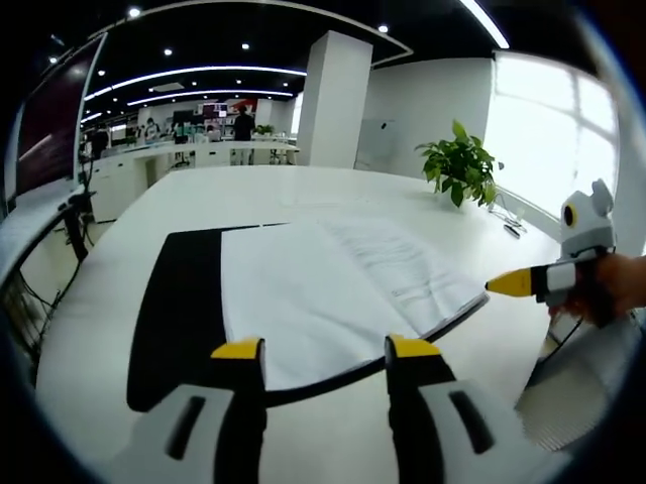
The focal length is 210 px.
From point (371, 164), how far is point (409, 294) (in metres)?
3.518

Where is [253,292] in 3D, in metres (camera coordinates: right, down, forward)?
(-0.084, 0.060, 0.235)

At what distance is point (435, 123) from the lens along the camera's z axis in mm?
2258

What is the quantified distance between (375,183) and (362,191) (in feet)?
0.759

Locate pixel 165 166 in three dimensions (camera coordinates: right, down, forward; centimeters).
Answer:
(-255.3, -119.8, 251.1)

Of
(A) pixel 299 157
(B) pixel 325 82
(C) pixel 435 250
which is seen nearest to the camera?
(C) pixel 435 250

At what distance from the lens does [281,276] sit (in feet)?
0.871

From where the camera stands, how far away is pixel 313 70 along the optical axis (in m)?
2.331

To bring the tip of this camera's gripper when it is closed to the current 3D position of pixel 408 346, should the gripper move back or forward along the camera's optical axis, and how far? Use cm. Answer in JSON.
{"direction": "back", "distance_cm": 2.6}

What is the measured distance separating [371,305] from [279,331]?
10.9cm

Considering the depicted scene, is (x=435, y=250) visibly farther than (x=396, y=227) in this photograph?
No

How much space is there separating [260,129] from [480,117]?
4.830m

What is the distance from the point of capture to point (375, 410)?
0.131 m

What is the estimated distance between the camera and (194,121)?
385.7cm

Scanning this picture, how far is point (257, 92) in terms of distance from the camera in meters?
5.139

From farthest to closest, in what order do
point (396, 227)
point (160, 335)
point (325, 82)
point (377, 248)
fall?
point (325, 82), point (396, 227), point (377, 248), point (160, 335)

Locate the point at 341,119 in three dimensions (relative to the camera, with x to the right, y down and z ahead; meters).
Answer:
(0.224, -1.698, 2.589)

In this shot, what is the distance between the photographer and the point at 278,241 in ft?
1.118

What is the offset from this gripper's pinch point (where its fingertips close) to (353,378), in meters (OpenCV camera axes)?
(0.022, 0.063, 0.045)

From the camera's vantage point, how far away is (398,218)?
0.544 m

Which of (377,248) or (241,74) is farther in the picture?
(241,74)

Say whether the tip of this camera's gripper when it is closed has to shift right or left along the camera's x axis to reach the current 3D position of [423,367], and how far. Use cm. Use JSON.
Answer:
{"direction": "right", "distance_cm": 3.7}

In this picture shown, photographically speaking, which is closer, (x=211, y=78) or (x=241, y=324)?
(x=241, y=324)

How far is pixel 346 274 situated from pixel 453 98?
3.019 meters

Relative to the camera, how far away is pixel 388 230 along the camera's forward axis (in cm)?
43.0

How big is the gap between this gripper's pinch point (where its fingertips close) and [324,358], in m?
0.072

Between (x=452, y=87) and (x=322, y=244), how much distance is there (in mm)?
3092
